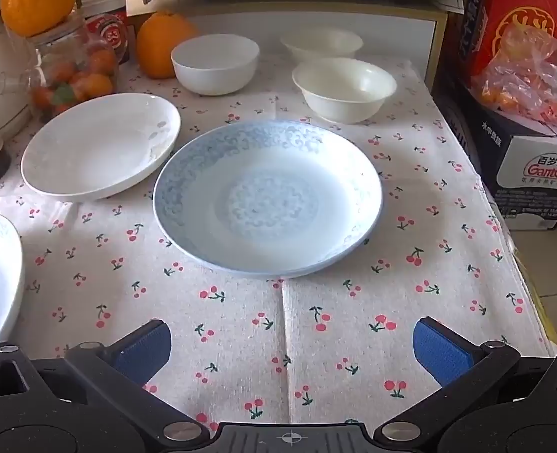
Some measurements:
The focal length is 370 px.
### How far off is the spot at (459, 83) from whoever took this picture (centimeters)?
About 67.8 cm

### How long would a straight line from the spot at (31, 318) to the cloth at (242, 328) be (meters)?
About 0.167 m

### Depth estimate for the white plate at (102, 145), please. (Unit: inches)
About 14.8 in

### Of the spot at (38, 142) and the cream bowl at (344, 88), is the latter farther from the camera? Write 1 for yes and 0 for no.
1

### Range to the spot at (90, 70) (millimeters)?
About 409 mm

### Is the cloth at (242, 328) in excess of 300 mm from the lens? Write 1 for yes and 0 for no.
0

